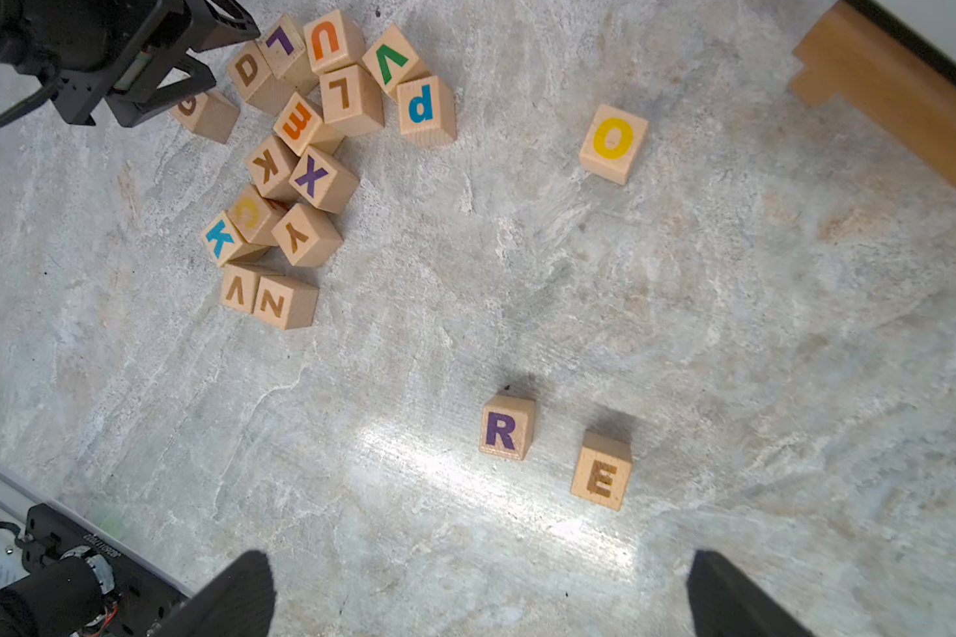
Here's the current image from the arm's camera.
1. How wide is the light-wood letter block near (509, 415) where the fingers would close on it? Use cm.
3.3 centimetres.
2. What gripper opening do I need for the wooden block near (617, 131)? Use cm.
2.9 centimetres.
